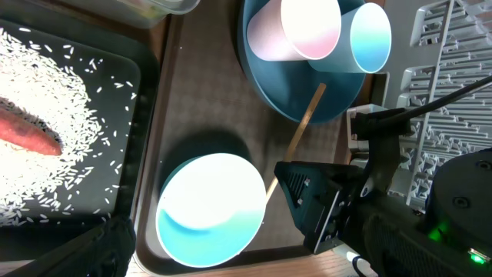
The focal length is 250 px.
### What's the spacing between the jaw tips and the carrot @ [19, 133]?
7.9 inches

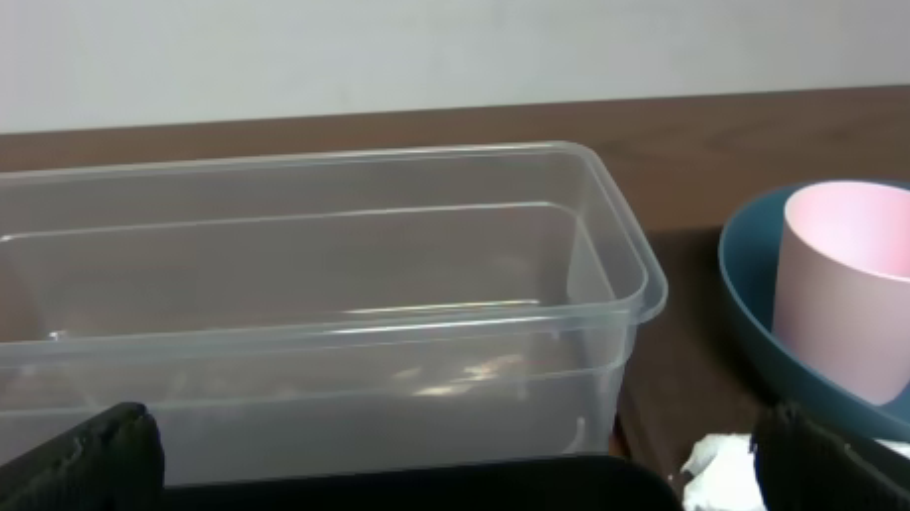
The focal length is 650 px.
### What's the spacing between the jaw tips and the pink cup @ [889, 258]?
11.1 inches

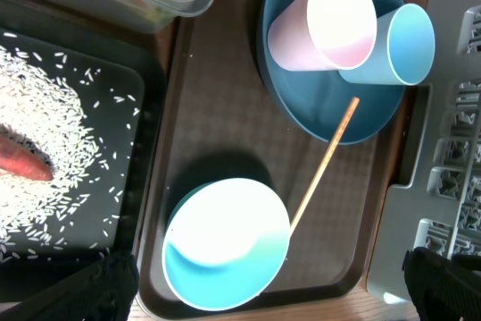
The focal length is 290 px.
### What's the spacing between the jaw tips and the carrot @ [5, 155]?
7.9 inches

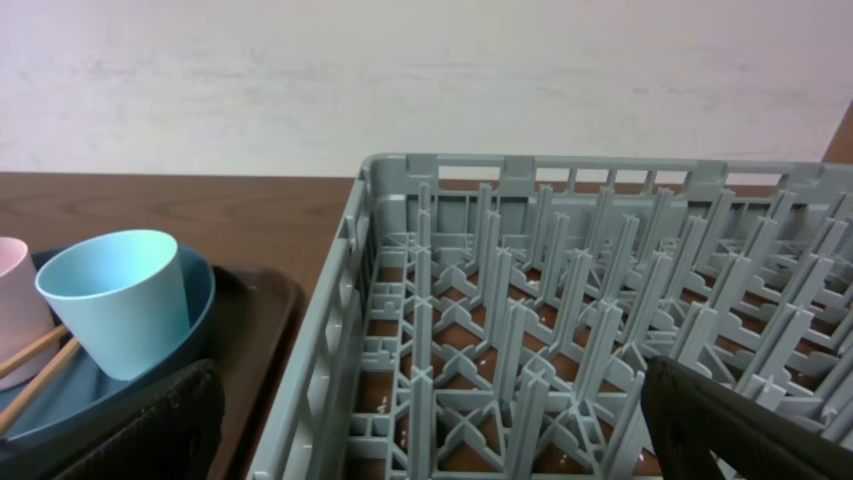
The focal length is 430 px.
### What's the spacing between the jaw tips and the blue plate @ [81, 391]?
12.0 inches

